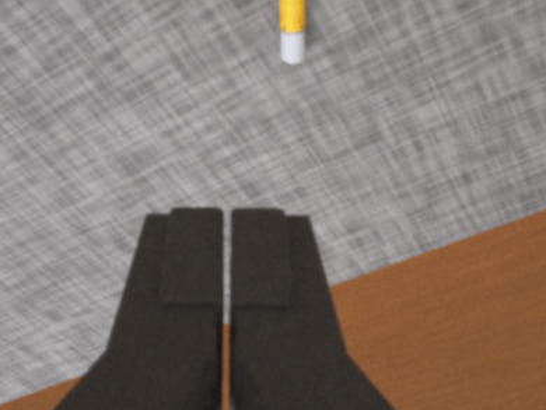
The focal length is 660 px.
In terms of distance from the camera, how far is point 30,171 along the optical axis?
0.808ft

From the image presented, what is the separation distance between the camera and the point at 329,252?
0.286 m

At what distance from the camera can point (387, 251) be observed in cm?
28.7

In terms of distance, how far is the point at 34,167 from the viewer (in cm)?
24.5

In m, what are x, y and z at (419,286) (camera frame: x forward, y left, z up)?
(1.374, -0.291, -0.161)

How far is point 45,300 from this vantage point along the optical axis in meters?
0.300

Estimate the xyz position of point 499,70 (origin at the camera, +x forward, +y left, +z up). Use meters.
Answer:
(0.226, -0.075, 0.045)

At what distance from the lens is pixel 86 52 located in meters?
0.212

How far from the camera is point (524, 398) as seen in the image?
168.5 centimetres

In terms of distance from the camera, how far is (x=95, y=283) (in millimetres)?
294

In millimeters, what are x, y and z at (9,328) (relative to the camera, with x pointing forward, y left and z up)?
(314, 128, -60)

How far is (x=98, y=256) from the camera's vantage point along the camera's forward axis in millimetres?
281
